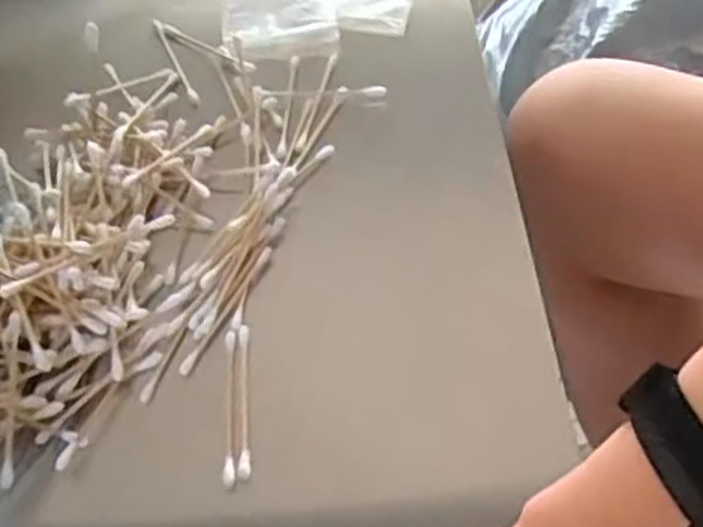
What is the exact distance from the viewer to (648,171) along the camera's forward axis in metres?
0.475

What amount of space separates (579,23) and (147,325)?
2.746ft

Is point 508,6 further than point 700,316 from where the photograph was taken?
Yes

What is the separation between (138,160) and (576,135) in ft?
0.764

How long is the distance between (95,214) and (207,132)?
7.5 cm

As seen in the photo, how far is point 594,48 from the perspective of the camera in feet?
3.321

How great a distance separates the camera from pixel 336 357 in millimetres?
830

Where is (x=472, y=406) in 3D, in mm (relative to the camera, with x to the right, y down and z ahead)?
(111, 130, 822)

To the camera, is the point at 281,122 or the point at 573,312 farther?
the point at 573,312

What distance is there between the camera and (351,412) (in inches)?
33.48

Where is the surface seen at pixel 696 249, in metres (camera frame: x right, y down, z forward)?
(0.182, -0.007, 0.468)

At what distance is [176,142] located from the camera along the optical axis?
0.478 metres

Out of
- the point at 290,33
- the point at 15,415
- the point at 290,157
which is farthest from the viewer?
the point at 290,33

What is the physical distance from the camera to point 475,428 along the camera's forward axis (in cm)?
82.8

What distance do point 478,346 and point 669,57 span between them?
48.2 cm

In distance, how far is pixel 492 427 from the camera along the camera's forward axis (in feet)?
2.694

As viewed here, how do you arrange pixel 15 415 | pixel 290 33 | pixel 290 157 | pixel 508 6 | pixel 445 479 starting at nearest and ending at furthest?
pixel 15 415
pixel 290 157
pixel 290 33
pixel 445 479
pixel 508 6

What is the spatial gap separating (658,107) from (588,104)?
0.123ft

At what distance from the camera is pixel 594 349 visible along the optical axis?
0.559 metres

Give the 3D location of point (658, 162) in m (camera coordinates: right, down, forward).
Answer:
(0.165, -0.054, 0.475)

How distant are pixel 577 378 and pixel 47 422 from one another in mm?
329

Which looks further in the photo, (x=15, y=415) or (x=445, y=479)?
(x=445, y=479)

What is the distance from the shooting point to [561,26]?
3.608ft
